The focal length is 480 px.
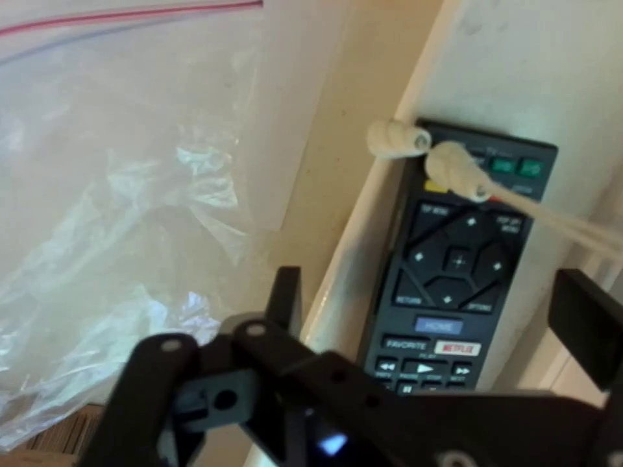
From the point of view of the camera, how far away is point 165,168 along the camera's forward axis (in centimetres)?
21.3

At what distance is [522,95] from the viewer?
152 mm

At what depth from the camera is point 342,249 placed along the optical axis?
0.542 feet

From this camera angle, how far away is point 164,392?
0.308ft

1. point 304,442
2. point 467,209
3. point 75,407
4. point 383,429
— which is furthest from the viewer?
point 75,407

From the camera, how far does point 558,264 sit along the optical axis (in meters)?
0.178

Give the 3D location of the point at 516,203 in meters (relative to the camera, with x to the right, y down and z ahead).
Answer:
(0.061, -0.009, 0.140)

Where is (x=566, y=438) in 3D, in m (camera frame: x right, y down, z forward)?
(0.045, 0.036, 0.082)

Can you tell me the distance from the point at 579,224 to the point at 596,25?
0.068 meters

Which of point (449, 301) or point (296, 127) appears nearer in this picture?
point (449, 301)

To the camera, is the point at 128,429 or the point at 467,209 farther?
the point at 467,209

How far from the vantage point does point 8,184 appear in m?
0.206

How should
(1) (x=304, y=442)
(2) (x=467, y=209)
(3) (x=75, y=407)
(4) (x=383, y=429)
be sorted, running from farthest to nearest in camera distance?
(3) (x=75, y=407) > (2) (x=467, y=209) > (1) (x=304, y=442) > (4) (x=383, y=429)

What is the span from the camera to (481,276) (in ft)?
0.496

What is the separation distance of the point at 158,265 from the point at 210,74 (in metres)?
0.090

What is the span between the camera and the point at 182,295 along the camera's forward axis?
0.768 ft

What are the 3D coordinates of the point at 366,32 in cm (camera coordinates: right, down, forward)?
(2.4, -8.7, 20.5)

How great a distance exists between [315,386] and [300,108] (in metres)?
0.151

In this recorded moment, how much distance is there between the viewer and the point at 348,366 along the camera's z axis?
9.4 cm

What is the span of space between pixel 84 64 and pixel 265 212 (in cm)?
9.5

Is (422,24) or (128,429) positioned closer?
(128,429)

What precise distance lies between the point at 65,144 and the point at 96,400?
13.2 cm

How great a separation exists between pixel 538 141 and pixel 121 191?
0.553 ft
